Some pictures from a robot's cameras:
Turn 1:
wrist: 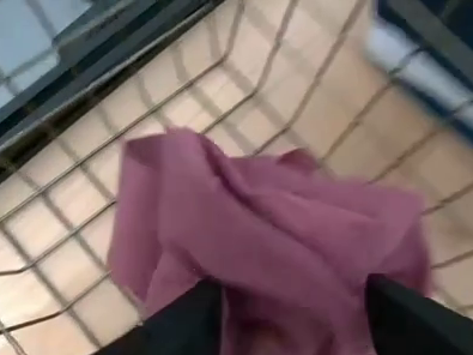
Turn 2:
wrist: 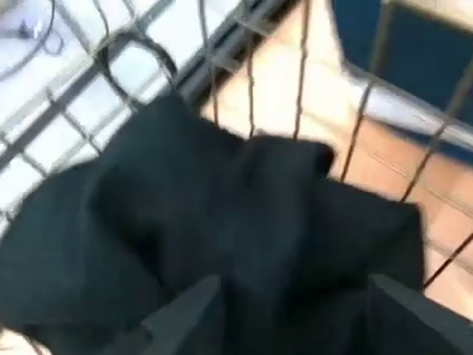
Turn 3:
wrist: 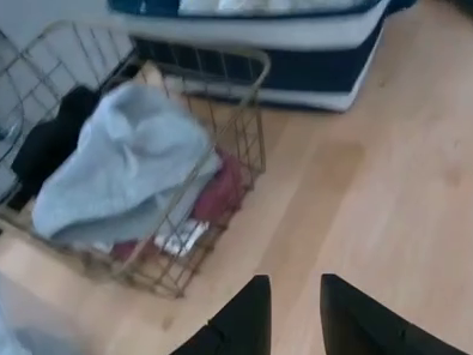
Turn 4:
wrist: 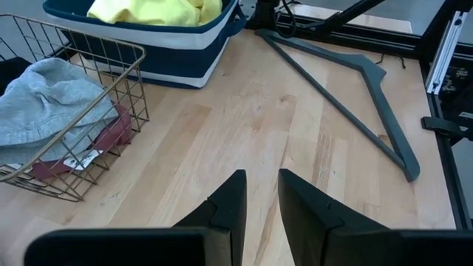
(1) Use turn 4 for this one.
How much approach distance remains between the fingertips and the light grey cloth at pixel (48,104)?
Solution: Along where the gripper points, the separation between its tips and the light grey cloth at pixel (48,104) is 193 mm.
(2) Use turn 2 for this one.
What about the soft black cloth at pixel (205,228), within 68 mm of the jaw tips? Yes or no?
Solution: Yes.
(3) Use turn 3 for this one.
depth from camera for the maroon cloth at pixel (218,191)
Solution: The estimated depth of the maroon cloth at pixel (218,191) from the camera is 363 mm.
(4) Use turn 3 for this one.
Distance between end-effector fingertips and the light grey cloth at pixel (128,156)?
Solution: Measured at the fingertips, my distance to the light grey cloth at pixel (128,156) is 256 mm.
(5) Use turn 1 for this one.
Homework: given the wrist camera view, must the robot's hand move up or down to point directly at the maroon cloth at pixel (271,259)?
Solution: To point right at the maroon cloth at pixel (271,259), the image-frame shift for the gripper is up.
